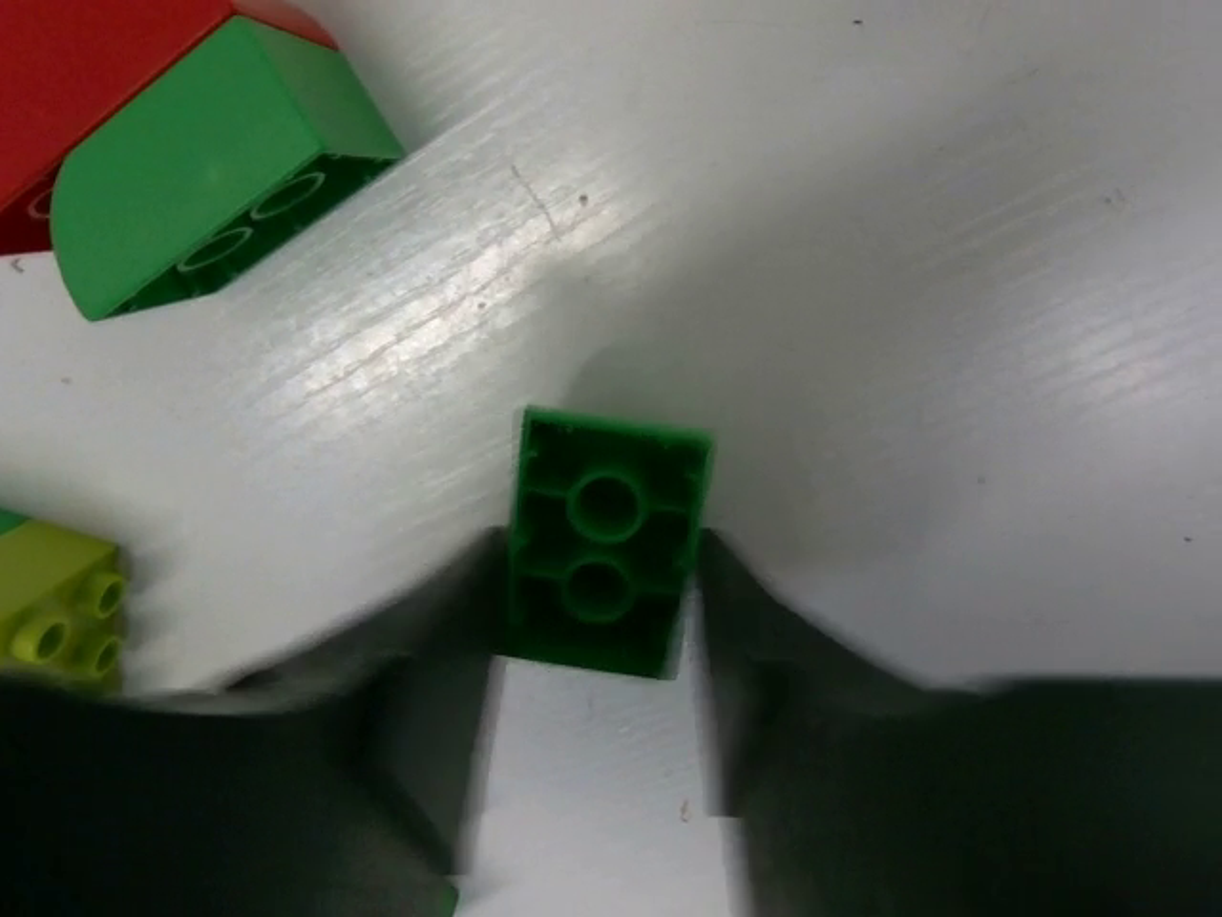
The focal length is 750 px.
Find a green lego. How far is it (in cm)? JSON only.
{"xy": [608, 505], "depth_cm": 12.8}
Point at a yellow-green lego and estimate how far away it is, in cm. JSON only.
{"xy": [62, 577], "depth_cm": 14.7}
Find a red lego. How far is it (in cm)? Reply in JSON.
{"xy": [79, 58], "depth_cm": 10.0}
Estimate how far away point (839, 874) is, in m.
0.062
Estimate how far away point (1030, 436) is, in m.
0.137
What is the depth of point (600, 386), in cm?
14.1
